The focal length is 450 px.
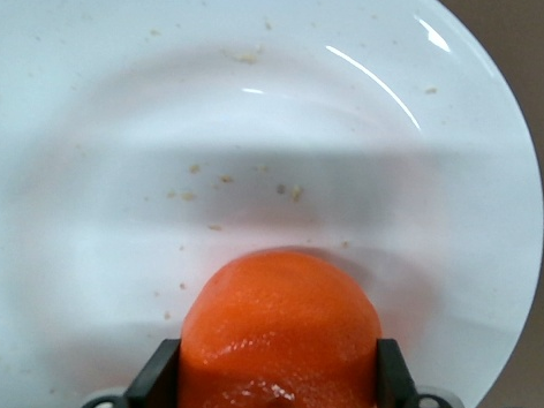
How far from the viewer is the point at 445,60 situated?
144 mm

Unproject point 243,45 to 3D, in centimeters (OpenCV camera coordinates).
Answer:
(-1.0, -5.4, 15.2)

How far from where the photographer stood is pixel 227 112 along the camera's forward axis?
15.6 centimetres

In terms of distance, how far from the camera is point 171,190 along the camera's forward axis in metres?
0.168

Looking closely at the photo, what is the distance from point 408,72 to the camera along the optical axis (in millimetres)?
149

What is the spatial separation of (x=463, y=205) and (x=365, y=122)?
4.8cm

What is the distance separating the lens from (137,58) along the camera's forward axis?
0.152 metres

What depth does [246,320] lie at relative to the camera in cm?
13.7

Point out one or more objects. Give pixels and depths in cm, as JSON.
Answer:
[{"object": "orange", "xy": [281, 350], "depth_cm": 13.1}]

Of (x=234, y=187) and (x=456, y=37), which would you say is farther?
(x=234, y=187)

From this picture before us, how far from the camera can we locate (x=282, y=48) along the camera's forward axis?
0.152m

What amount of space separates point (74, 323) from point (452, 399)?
139 mm

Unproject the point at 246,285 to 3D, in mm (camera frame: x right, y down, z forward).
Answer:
(-8, 27, 149)

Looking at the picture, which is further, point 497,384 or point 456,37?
point 497,384

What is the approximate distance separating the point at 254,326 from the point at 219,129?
2.69 inches

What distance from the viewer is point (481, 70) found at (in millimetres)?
144

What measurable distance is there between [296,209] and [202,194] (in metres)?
0.036

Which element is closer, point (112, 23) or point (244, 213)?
point (112, 23)
